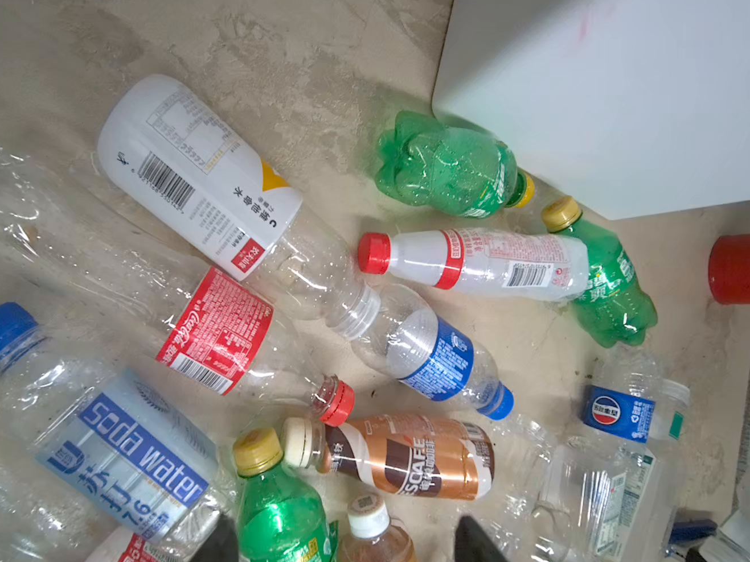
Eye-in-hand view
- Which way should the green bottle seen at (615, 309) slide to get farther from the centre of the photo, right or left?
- right
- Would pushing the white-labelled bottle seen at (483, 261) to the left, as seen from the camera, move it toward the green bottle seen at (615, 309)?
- no
